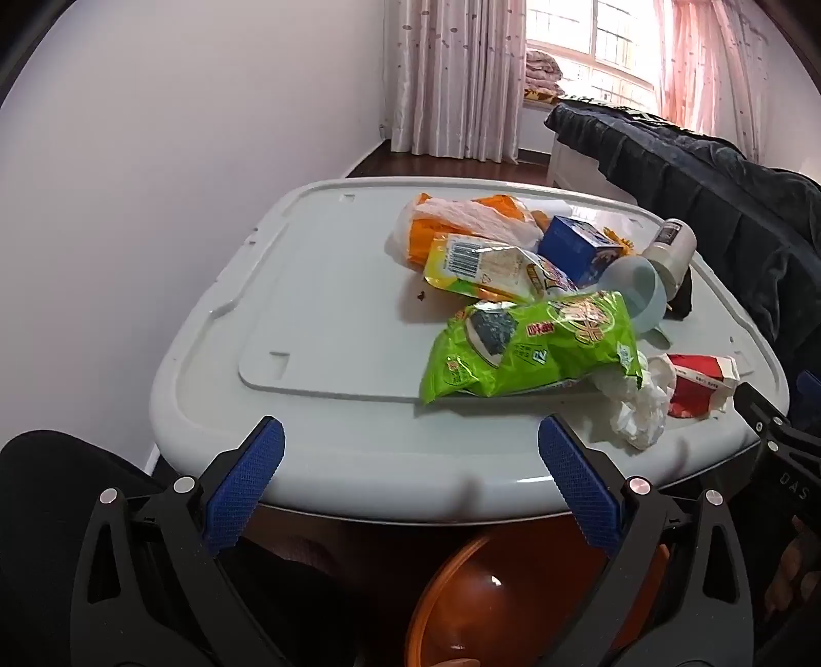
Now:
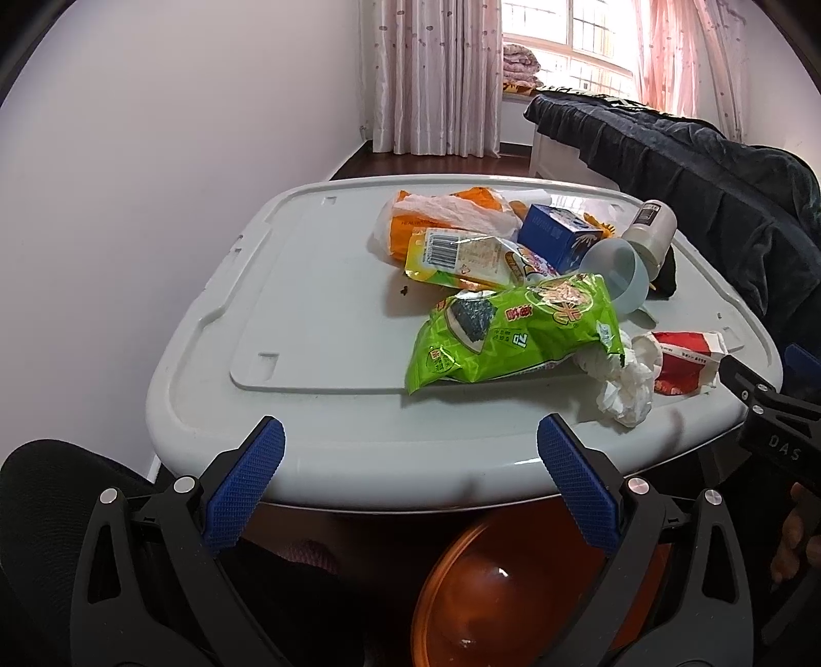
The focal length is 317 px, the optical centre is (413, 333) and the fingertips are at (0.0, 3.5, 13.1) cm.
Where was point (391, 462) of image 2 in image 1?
[400, 473]
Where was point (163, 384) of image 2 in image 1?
[170, 376]
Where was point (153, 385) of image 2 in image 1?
[158, 376]
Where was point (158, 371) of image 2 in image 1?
[165, 363]
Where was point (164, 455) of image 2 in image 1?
[167, 450]
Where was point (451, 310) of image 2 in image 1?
[471, 321]
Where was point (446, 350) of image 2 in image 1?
[464, 362]
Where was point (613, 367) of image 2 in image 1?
[629, 389]
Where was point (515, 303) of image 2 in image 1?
[537, 319]
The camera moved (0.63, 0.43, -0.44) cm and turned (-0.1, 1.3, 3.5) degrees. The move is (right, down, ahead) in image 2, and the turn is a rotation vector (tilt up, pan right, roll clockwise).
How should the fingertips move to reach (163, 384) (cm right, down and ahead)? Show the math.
Same point in image 1: (170, 376)
Lens distortion: too large to triangulate
Estimated depth ≈ 18.4 cm
Right of the camera ≈ -19.0 cm
Down from the camera ≈ 3.9 cm
Offset = (right, down, depth) - fingertips = (-19.0, 3.9, 18.4) - (0.0, 3.5, 13.1) = (-19.0, 0.4, 5.3) cm
If I closed now, would that point be between the fingertips? no
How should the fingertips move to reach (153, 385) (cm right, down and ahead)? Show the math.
Same point in image 1: (158, 376)
Lens distortion: too large to triangulate
Estimated depth ≈ 18.2 cm
Right of the camera ≈ -20.2 cm
Down from the camera ≈ 4.0 cm
Offset = (right, down, depth) - fingertips = (-20.2, 4.0, 18.2) - (0.0, 3.5, 13.1) = (-20.2, 0.5, 5.1) cm
If I closed now, would that point be between the fingertips? no
